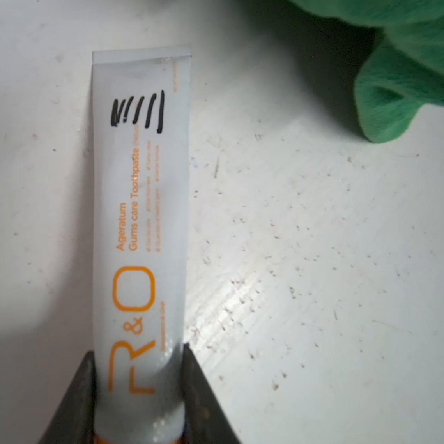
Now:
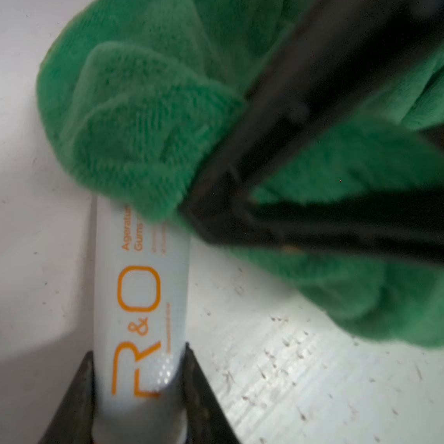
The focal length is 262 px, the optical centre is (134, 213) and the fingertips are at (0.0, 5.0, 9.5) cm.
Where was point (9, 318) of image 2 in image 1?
out of view
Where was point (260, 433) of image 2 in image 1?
[219, 372]
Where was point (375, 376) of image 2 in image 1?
[305, 321]
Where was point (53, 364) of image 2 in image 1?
[44, 347]
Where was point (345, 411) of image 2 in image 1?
[282, 348]
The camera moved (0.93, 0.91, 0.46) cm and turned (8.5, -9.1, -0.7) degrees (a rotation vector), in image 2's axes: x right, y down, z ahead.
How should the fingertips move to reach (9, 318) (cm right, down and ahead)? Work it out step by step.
Same point in image 1: out of view, so can't triangulate
Depth ≈ 10.4 cm
Right of the camera ≈ -4.9 cm
Down from the camera ≈ 3.9 cm
Offset = (right, down, depth) − fingertips = (-4.9, 3.9, 10.4) − (0.0, 5.0, 9.5) = (-4.9, -1.1, 0.9) cm
Between the fingers? maybe
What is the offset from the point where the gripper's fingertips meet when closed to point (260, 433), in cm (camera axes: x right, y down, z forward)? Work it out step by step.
Same point in image 1: (219, 372)
Lens distortion: small
Without the rotation = (219, 372) rotated by (-8.5, 9.1, 0.7) degrees = (279, 447)
Disparity in x = 279 − 260 = 19 px
Pixels from centre = 279 − 134 = 145 px
Depth = (focal length × move right − pixels from centre × move ahead) ÷ disparity = (262 × 0.93 − 145 × 0.46) ÷ 19 = (243.66 − 66.7) ÷ 19 = 176.96 ÷ 19 = 9.3 cm
Right of the camera ≈ 4.5 cm
Down from the camera ≈ 7.3 cm
Offset = (right, down, depth) − fingertips = (4.5, 7.3, 9.3) − (0.0, 5.0, 9.5) = (4.5, 2.3, -0.2) cm
Between the fingers? no
